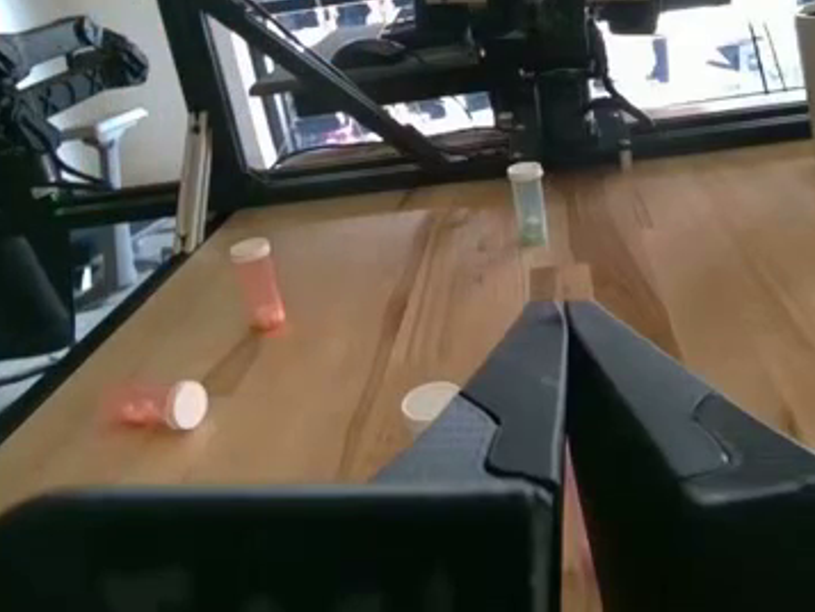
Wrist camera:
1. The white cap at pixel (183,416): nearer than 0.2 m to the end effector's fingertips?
No.
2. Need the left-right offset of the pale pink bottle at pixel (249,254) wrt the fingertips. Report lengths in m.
In the left-right direction, the pale pink bottle at pixel (249,254) is displaced from the claw by 0.182 m to the left.
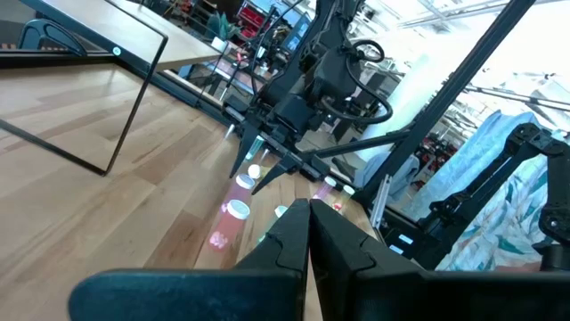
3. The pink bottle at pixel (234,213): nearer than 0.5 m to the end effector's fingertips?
Yes.
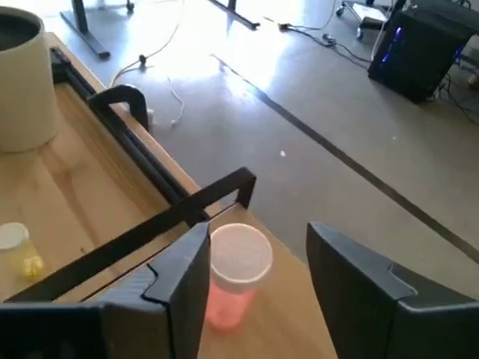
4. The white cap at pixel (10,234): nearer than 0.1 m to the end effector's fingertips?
No.
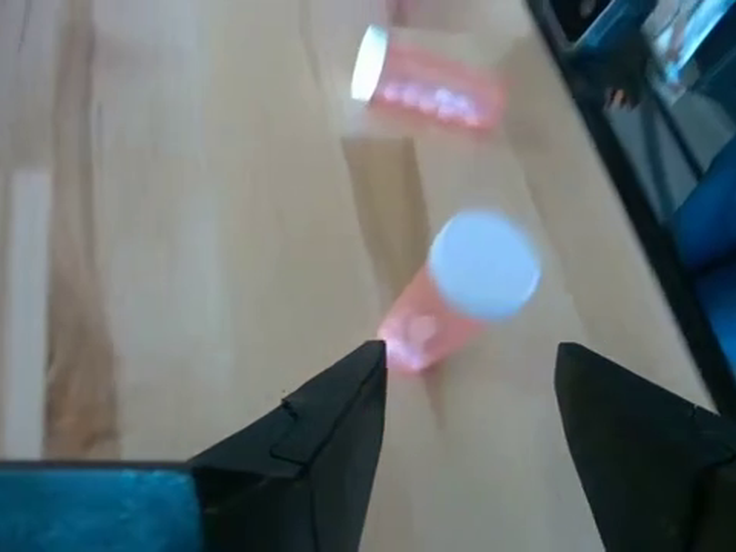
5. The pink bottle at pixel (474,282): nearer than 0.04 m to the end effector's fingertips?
Yes.
